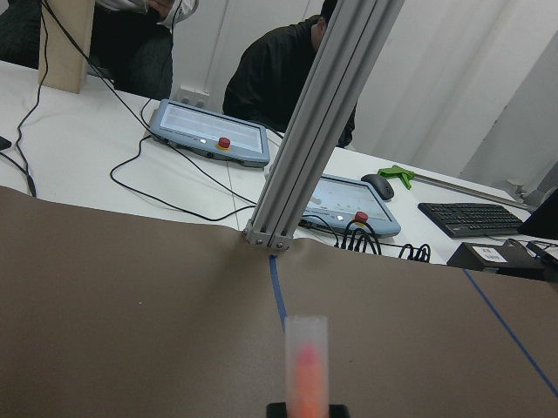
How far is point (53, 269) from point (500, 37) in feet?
7.99

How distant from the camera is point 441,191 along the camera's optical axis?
137.4cm

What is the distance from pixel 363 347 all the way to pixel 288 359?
0.39m

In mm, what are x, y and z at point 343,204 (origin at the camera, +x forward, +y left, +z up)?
(977, -157, 16)

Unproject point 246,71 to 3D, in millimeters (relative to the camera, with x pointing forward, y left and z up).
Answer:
(1488, 120, 512)

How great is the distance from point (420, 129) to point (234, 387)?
249.6cm

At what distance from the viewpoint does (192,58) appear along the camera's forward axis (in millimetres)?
2335

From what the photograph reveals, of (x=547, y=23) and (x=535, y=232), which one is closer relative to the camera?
(x=535, y=232)

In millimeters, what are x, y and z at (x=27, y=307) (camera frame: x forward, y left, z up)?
(393, 245, -95)

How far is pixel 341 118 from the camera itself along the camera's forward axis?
1.633 ft

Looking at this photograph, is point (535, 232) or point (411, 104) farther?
point (411, 104)

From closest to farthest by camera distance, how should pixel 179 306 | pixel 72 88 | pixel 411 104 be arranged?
1. pixel 179 306
2. pixel 72 88
3. pixel 411 104

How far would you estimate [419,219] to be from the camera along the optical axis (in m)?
1.12

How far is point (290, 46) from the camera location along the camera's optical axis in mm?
1463

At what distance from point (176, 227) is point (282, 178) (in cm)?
16.5

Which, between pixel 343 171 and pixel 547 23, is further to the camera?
pixel 547 23

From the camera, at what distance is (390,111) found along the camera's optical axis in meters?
2.74

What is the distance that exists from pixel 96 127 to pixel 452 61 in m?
2.19

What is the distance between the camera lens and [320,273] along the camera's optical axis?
0.60 metres

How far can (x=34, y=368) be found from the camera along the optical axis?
34.9cm

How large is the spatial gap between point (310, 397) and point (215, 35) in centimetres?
240.9

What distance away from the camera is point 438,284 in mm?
686

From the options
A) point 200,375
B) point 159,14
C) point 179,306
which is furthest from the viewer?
point 159,14
